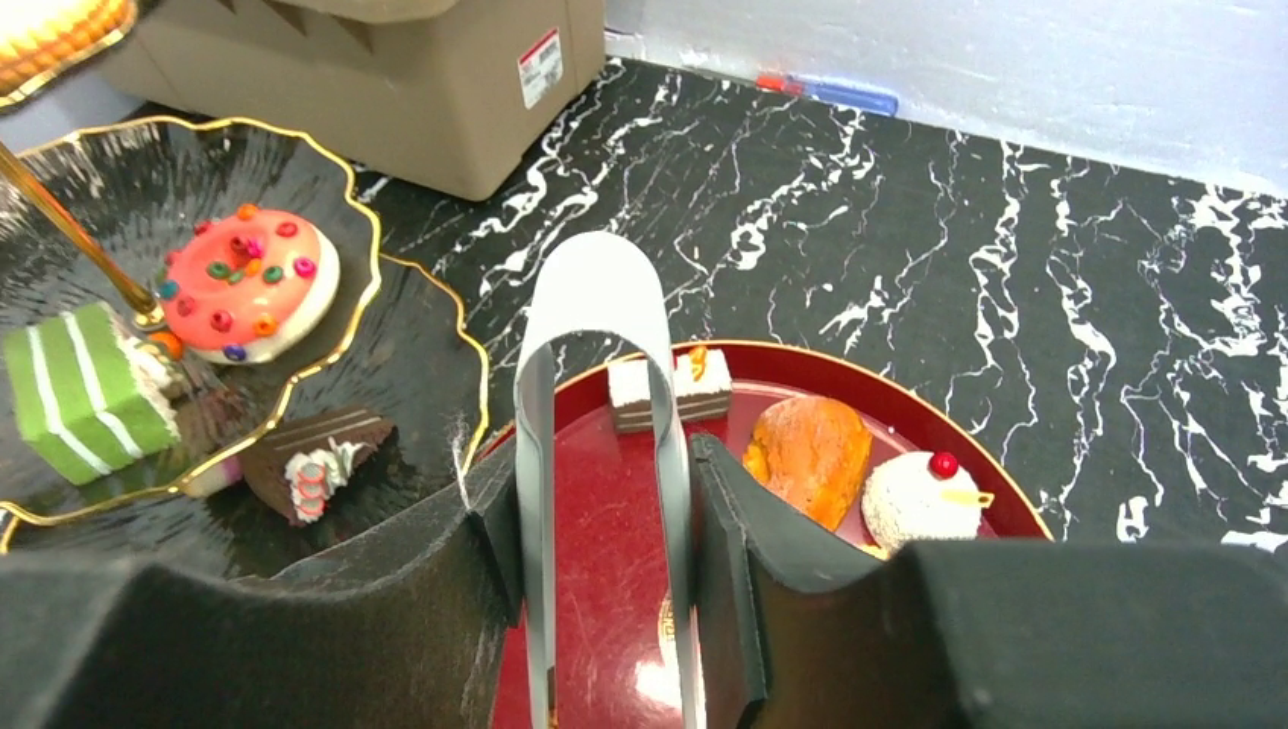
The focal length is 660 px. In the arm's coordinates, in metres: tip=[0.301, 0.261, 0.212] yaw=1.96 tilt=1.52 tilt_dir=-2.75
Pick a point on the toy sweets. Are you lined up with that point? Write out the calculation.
Toy sweets: pixel (811, 457)
Spot straight below the gripper: (610, 449)
Gap right in the picture: about 0.080 m
Gap up in the picture: about 0.088 m
Picture right, in the arm's axes = (cos(yaw), sin(yaw)) = (cos(1.96), sin(1.96)) = (-0.379, 0.925)
Picture up, in the arm's axes = (-sin(yaw), cos(yaw)) = (-0.925, -0.379)
Move = gap right * picture right + gap up * picture up = 0.080 * (-0.379, 0.925) + 0.088 * (-0.925, -0.379) = (-0.112, 0.041) m
Target = tip + move = (0.301, 0.261) + (-0.112, 0.041) = (0.189, 0.302) m
Distance to move = sqrt((-0.112)^2 + 0.041^2) = 0.119 m
Lined up (within 0.02 m)? 0.119 >= 0.02, so no
